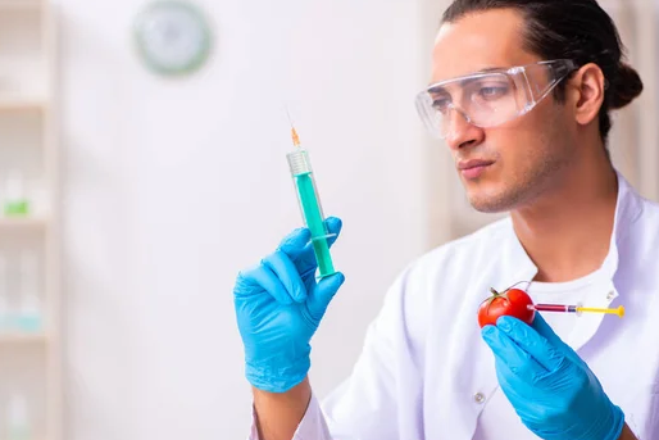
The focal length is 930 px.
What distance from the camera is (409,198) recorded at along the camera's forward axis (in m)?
3.67

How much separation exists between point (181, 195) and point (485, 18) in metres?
2.15

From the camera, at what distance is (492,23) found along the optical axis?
167cm

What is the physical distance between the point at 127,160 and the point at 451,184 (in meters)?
1.26

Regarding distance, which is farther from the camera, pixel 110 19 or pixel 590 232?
pixel 110 19

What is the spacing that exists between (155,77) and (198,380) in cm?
119

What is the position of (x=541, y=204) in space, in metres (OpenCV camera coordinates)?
(0.39, -0.03, 1.71)

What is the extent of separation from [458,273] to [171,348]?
81.6 inches

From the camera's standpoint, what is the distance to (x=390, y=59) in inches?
145

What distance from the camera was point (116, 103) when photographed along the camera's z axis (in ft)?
11.8

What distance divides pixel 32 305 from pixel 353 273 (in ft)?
4.03

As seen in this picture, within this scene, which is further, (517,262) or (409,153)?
(409,153)

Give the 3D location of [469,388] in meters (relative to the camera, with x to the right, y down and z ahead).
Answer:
(0.25, 0.30, 1.65)

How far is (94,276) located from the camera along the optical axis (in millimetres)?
3601

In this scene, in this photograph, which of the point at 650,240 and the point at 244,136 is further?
the point at 244,136

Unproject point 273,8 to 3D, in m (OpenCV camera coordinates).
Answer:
(-0.22, -0.83, 3.65)

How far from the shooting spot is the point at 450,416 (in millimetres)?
1625

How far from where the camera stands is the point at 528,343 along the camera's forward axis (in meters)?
1.31

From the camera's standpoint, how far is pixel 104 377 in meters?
3.59

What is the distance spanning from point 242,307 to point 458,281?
48 centimetres

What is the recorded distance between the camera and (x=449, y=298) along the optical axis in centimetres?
174
